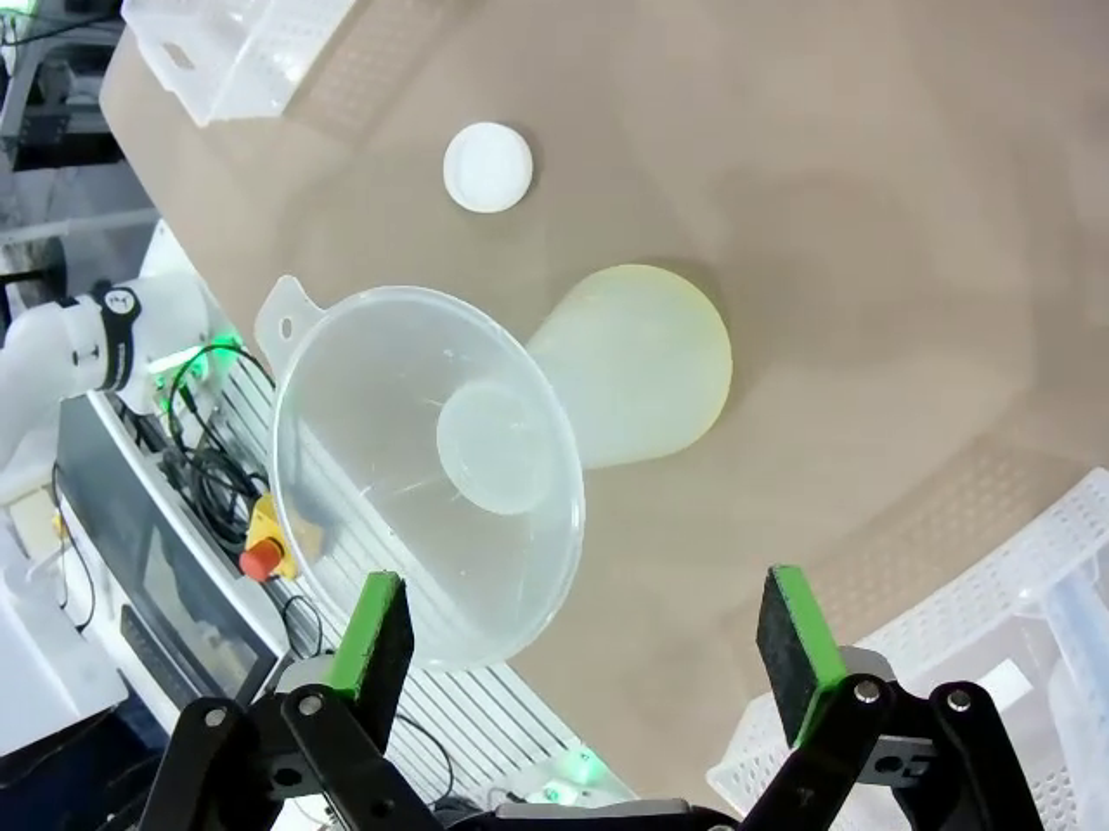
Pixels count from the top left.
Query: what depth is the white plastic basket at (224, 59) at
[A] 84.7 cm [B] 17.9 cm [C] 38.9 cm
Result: C
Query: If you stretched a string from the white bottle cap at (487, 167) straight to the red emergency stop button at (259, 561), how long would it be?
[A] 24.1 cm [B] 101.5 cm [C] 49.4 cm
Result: C
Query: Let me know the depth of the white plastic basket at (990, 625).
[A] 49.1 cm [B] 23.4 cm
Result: B
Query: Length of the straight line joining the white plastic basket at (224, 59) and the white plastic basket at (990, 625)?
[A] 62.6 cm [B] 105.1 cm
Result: A
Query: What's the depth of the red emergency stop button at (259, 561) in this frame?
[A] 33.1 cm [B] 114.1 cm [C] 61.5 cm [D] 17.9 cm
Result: C
